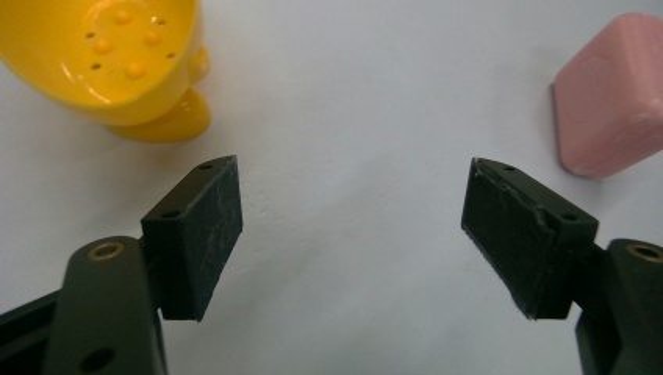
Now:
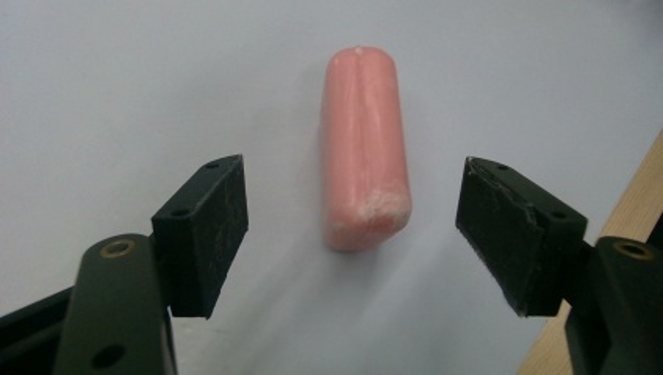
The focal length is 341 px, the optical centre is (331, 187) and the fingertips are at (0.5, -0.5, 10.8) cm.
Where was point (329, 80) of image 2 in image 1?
[607, 35]
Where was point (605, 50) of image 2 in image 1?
out of view
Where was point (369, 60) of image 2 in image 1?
[651, 23]
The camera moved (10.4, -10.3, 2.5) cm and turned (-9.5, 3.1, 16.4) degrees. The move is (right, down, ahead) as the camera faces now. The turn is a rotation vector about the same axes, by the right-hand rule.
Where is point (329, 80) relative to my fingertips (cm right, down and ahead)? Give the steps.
Match in image 1: (607, 35)
Lens distortion: small
Corrected for the turn = (607, 35) rotated by (9.5, -3.1, -16.4) degrees = (541, -108)
Parallax in x = 541 − 329 = 212 px
Pixels from centre = 541 − 331 = 210 px
Depth = (focal length × move right − pixels from centre × move ahead) / parallax = (341 × 10.4 − 210 × 2.5) / 212 = (3546.4 − 525) / 212 = 3021.4 / 212 = 14.3 cm
Right of the camera = (x − centre x) × depth / focal length = (329 − 331) × 14.3 / 341 = -0.1 cm
Down from the camera = (y − centre y) × depth / focal length = (80 − 187) × 14.3 / 341 = -4.5 cm
Offset = (right, down, depth) − fingertips = (-0.1, -4.5, 14.3) − (0.5, -0.5, 10.8) = (-0.6, -4.0, 3.5) cm
If I closed now, would that point be between the fingertips? no
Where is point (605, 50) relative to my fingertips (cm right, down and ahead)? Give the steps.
Match in image 1: out of view, so can't triangulate
Depth ≈ 22.5 cm
Right of the camera ≈ 18.3 cm
Down from the camera ≈ -9.2 cm
Offset = (right, down, depth) − fingertips = (18.3, -9.2, 22.5) − (0.5, -0.5, 10.8) = (17.8, -8.7, 11.7) cm
If I closed now, would that point be between the fingertips? no
